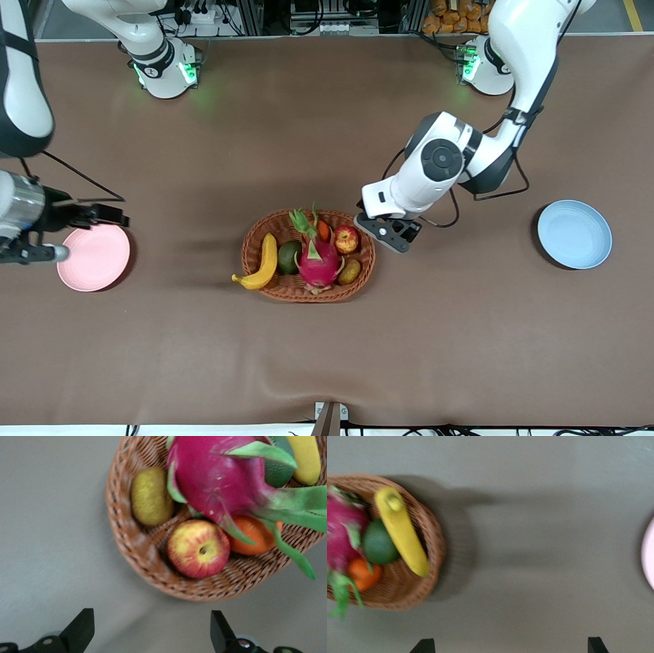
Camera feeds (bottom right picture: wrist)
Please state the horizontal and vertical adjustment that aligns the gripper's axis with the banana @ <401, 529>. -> left by 19.1 centimetres, up by 6.2 centimetres
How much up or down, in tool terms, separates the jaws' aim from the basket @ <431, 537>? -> up by 4.8 centimetres
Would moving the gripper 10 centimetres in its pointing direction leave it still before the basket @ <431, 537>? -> yes
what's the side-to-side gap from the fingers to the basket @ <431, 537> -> left by 14.5 centimetres
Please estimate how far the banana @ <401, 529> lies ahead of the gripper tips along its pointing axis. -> 26.1 centimetres
